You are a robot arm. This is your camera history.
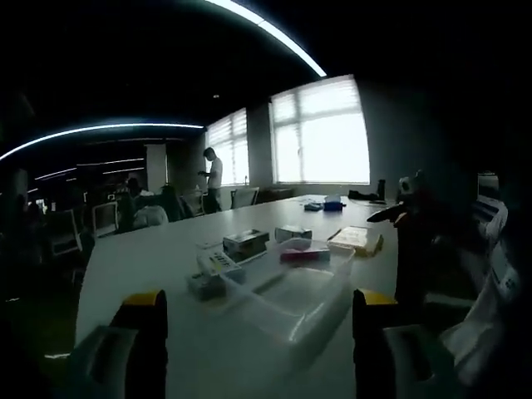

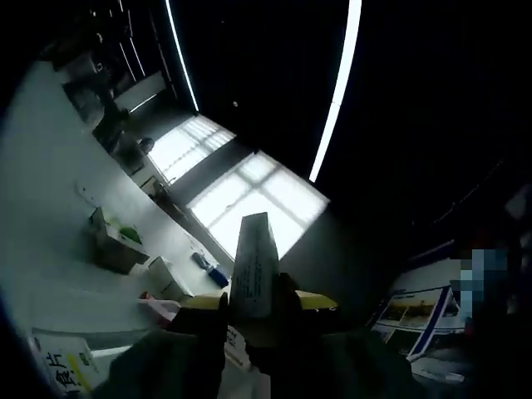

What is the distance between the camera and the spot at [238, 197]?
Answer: 307.0 centimetres.
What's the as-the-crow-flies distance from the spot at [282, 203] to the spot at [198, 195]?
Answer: 153.1 centimetres.
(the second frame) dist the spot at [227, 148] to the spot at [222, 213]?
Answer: 150.3 centimetres.
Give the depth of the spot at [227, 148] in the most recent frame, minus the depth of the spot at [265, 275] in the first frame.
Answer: 316.9 centimetres.
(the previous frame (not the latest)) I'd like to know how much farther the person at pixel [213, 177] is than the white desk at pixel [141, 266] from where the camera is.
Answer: 293.8 centimetres.
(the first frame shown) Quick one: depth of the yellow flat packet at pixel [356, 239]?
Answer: 53.0 centimetres.
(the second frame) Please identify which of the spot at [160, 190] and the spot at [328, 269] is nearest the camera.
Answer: The spot at [328, 269].
